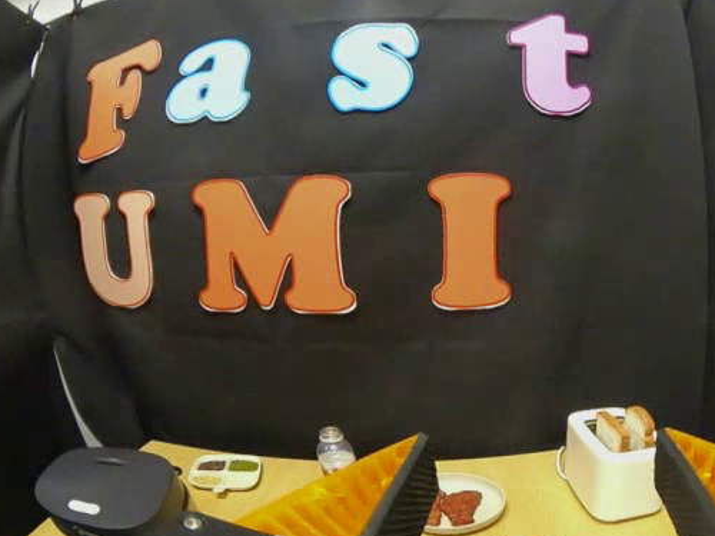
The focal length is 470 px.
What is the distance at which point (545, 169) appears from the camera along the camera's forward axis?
84.2 cm

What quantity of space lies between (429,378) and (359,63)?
763mm

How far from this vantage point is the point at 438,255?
894 millimetres

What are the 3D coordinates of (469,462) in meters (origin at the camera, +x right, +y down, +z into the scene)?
(0.193, 0.453, 0.842)

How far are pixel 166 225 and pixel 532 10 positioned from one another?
100.6cm

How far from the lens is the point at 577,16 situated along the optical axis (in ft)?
2.67

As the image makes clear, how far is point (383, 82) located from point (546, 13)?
423 mm

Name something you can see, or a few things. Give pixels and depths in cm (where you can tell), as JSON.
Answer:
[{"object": "rice cooker", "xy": [106, 493]}, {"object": "small bottle", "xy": [333, 449], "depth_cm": 73.4}, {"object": "divided dish", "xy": [223, 472], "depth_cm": 85.4}, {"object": "white toaster", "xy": [611, 465], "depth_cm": 50.8}]

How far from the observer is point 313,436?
0.99 meters

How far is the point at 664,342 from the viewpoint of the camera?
0.81 meters

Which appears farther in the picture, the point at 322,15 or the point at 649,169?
the point at 322,15

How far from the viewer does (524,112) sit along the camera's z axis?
0.85 meters

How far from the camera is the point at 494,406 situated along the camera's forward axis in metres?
0.89

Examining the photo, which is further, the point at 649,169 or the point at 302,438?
the point at 302,438

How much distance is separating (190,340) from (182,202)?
347mm

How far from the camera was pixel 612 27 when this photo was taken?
800mm

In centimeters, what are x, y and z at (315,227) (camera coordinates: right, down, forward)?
(-8.9, -9.0, 94.2)
